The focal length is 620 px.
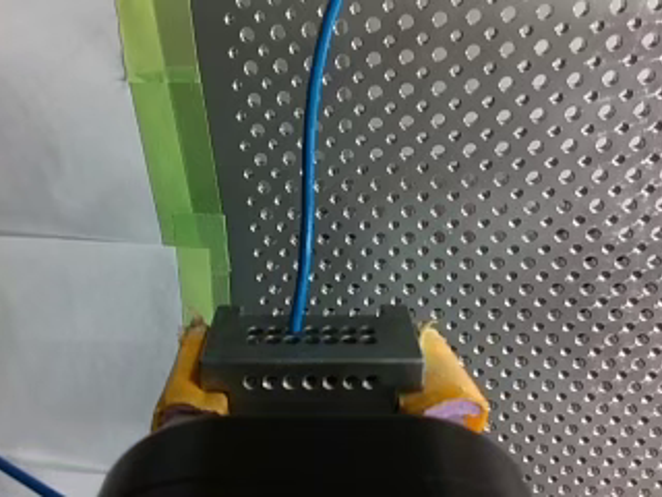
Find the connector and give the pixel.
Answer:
(311, 361)

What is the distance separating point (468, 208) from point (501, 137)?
52 millimetres

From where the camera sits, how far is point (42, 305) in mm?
510

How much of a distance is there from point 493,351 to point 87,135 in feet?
1.09

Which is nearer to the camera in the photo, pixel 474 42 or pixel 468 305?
pixel 474 42

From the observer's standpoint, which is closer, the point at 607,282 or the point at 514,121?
the point at 514,121

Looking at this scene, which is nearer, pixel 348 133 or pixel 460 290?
pixel 348 133

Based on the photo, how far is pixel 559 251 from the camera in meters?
0.43

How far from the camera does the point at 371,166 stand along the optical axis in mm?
423

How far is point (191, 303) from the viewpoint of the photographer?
0.48m

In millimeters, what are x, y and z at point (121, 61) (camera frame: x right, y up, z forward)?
(-140, 125, 415)

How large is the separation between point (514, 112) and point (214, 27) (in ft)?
0.65

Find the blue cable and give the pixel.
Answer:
(311, 177)

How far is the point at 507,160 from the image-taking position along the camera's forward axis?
0.41 m

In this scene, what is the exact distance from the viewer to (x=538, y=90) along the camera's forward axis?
1.289 feet

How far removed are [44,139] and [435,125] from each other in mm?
277

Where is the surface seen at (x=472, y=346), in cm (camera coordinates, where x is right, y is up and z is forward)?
(10.5, -7.3, 46.9)

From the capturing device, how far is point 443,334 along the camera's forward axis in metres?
0.47

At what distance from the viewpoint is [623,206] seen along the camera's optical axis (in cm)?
41.5
